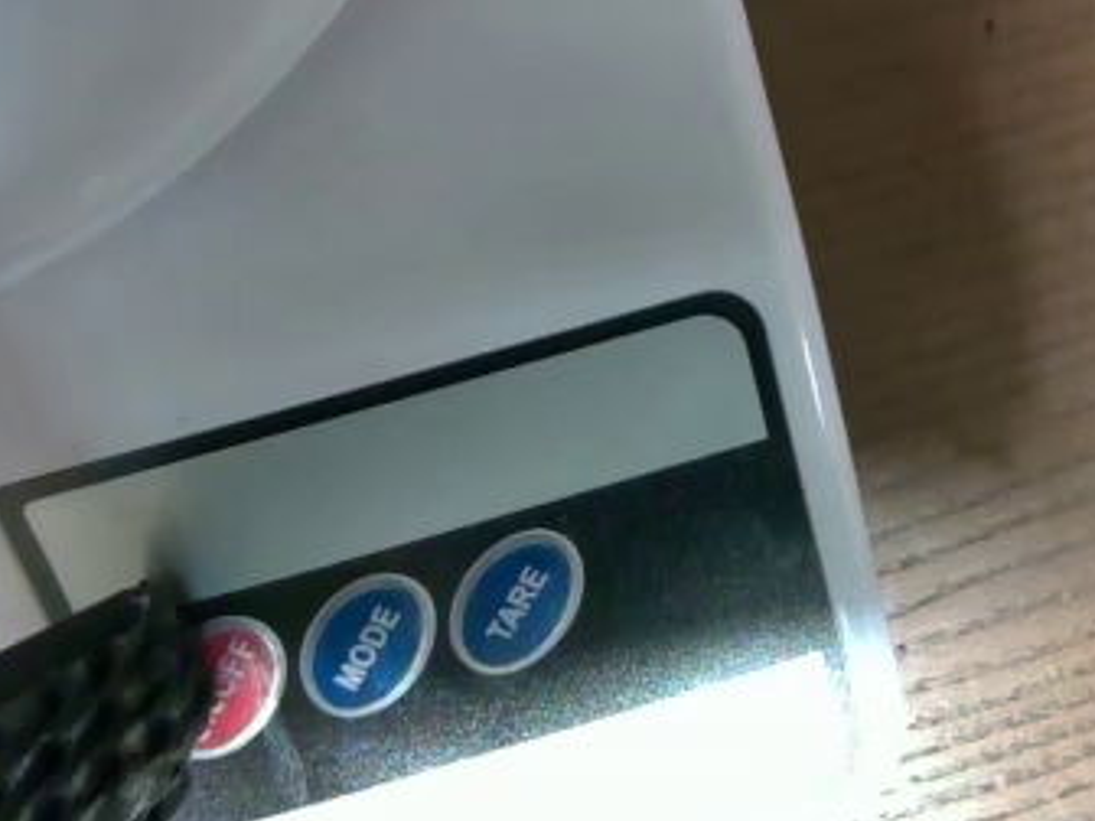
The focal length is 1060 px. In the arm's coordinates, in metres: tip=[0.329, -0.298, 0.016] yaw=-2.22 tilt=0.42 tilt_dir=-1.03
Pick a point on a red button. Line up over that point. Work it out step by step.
Red button: pixel (246, 653)
Spot straight below the gripper: (683, 636)
Gap right in the picture ≈ -0.040 m
Gap up in the picture ≈ 0.001 m
Picture right, in the arm's axes = (cos(yaw), sin(yaw)) = (cos(-2.22), sin(-2.22)) = (-0.605, -0.797)
Picture up, in the arm's axes = (-sin(yaw), cos(yaw)) = (0.797, -0.605)
Move = gap right × picture right + gap up × picture up = -0.040 × (-0.605, -0.797) + 0.001 × (0.797, -0.605) = (0.025, 0.031) m
Goal = tip + move = (0.329, -0.298) + (0.025, 0.031) = (0.354, -0.267) m
Distance to move = √(0.025² + 0.031²) = 0.040 m
Already lined up (within 0.02 m)? 0.040 ≥ 0.02, so no
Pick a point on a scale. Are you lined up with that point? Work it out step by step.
Scale: pixel (412, 392)
Spot straight below the gripper: (683, 636)
Gap right in the picture ≈ -0.024 m
Gap up in the picture ≈ 0.025 m
Picture right, in the arm's axes = (cos(yaw), sin(yaw)) = (cos(-2.22), sin(-2.22)) = (-0.605, -0.797)
Picture up, in the arm's axes = (-sin(yaw), cos(yaw)) = (0.797, -0.605)
Move = gap right × picture right + gap up × picture up = -0.024 × (-0.605, -0.797) + 0.025 × (0.797, -0.605) = (0.034, 0.004) m
Goal = tip + move = (0.329, -0.298) + (0.034, 0.004) = (0.363, -0.294) m
Distance to move = √(0.034² + 0.004²) = 0.034 m
Lined up (within 0.02 m)? 0.034 ≥ 0.02, so no
